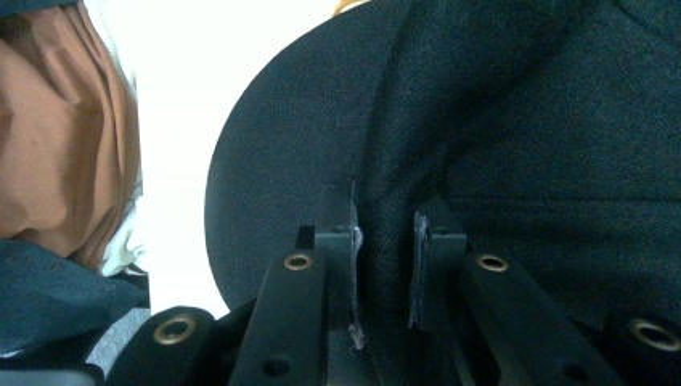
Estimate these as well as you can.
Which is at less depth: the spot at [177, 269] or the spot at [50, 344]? spot at [177, 269]
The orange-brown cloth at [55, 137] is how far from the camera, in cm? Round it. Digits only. 35
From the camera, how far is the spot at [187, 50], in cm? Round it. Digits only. 37
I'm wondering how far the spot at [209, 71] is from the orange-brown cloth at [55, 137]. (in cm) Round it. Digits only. 17
